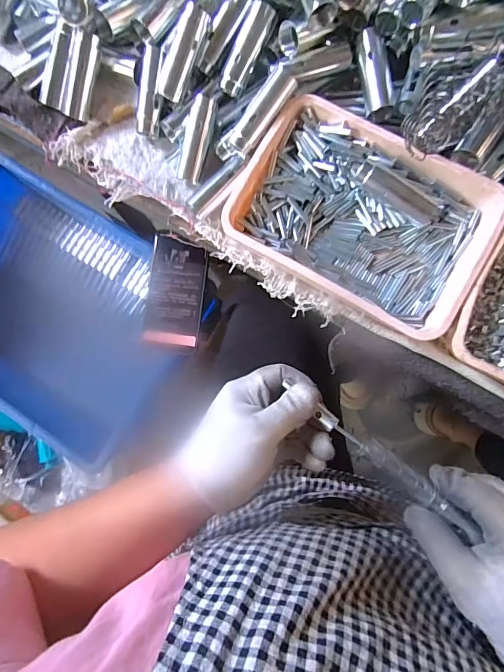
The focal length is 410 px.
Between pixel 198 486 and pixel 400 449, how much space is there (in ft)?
2.45

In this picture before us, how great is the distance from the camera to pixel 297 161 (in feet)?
1.16

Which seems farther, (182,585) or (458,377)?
(458,377)

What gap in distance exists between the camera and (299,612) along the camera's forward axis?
216mm

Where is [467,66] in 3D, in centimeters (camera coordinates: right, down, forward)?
(17.4, -21.7, 33.0)

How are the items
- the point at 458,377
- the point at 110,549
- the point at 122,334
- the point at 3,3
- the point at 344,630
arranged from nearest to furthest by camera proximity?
1. the point at 344,630
2. the point at 110,549
3. the point at 458,377
4. the point at 3,3
5. the point at 122,334

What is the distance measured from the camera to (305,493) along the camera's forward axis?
442 mm

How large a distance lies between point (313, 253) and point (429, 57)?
18.5cm

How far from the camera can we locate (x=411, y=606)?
0.28 m

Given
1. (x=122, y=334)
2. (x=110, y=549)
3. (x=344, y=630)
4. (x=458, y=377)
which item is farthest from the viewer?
(x=122, y=334)

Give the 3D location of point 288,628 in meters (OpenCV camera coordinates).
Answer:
(0.018, 0.148, 0.207)

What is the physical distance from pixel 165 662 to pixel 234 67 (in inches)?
16.33

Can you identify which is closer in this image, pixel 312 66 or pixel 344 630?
pixel 344 630

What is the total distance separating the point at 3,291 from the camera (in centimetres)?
68.1

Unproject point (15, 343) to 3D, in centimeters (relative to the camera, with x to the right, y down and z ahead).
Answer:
(-39.4, 1.3, 68.2)

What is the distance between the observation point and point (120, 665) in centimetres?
18.2

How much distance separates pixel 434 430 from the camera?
0.85 m

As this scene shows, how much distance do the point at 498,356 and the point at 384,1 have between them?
304mm

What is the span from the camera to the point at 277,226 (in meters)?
0.35

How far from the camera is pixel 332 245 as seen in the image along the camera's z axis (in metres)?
0.36

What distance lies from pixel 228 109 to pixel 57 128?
16.6 cm

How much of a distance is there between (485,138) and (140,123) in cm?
29.0

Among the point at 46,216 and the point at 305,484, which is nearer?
the point at 305,484
